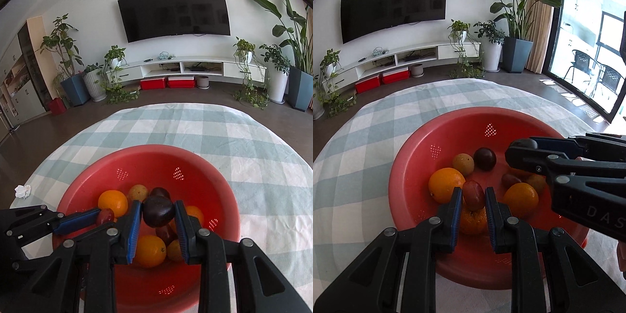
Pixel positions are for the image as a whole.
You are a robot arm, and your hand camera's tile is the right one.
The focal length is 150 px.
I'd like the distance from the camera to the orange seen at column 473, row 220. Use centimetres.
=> 12.6cm
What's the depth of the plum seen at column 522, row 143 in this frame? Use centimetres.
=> 12.4cm
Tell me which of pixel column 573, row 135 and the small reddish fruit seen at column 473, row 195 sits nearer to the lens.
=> The small reddish fruit seen at column 473, row 195
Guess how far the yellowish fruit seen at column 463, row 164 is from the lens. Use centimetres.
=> 17.7cm
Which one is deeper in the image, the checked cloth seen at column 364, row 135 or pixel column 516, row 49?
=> Pixel column 516, row 49
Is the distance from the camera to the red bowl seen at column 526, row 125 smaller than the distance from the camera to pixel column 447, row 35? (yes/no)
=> Yes
